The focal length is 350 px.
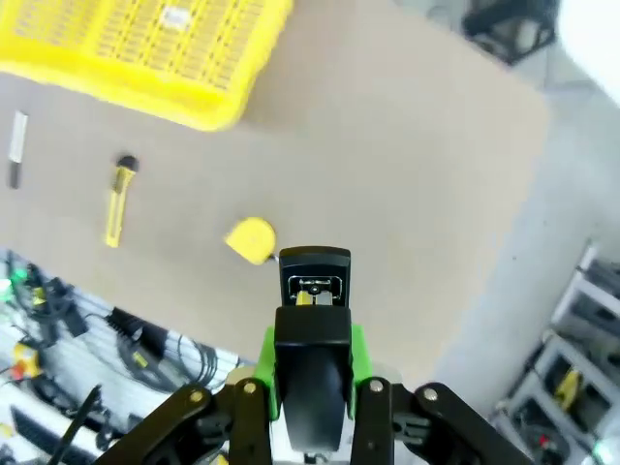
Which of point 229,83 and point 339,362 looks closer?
point 339,362

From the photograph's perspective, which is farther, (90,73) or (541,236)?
(541,236)

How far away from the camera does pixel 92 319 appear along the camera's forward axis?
0.70 meters

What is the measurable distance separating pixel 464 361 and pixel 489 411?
52.5 centimetres

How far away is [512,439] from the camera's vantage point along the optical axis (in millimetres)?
1391

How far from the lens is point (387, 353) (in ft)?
1.86

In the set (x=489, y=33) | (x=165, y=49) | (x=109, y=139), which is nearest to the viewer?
(x=165, y=49)

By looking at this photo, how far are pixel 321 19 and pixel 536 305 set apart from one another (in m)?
1.84

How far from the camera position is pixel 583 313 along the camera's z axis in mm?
1542

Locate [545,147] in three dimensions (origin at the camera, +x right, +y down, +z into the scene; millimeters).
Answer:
(1148, -452, 1399)

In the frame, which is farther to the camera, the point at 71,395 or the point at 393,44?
the point at 71,395

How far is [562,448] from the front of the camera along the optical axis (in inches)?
50.02

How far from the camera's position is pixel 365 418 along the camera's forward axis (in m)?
0.09

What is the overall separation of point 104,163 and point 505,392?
2.27m

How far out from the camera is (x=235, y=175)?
0.48 metres

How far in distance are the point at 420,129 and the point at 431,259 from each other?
19.7cm

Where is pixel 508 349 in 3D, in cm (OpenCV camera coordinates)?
(111.5, 61.0, 169.6)

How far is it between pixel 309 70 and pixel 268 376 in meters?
0.43

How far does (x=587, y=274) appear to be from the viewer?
153.3 centimetres

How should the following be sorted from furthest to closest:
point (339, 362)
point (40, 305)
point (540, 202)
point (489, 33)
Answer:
1. point (540, 202)
2. point (489, 33)
3. point (40, 305)
4. point (339, 362)

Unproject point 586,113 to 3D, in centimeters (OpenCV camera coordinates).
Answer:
(144.9, -66.4, 134.1)

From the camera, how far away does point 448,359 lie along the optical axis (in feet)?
5.55

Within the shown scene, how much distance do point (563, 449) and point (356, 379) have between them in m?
2.05
